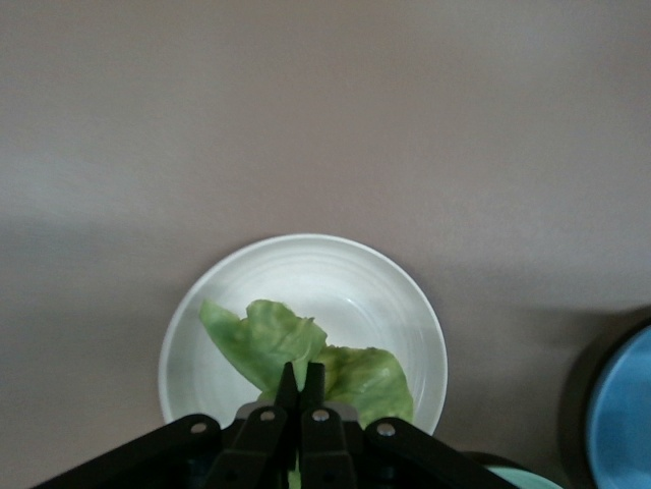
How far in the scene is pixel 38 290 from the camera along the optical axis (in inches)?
10.94

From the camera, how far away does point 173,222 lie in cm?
28.5

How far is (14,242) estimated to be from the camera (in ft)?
0.903

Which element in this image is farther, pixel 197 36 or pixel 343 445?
pixel 197 36

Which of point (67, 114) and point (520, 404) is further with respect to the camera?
point (520, 404)

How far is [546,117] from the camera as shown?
0.307 metres

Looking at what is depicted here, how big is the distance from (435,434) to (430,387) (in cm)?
5.0

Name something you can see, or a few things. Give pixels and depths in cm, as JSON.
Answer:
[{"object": "beige plate", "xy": [351, 286], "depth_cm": 28.8}, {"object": "green lettuce leaf", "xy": [259, 341], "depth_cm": 15.8}]

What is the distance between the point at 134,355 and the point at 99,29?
23.3cm

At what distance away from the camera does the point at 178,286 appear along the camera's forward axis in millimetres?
287

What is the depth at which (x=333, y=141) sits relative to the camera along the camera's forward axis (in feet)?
0.962

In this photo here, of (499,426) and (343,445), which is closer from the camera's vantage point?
(343,445)

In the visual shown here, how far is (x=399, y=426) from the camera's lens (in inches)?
4.38

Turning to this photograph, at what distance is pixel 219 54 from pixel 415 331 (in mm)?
246

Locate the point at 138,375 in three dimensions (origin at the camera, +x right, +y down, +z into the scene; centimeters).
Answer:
(-13.9, 9.2, 28.6)

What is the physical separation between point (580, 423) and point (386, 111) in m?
0.293

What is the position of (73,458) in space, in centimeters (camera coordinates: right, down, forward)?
(-18.5, 15.2, 28.4)

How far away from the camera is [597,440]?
0.986ft
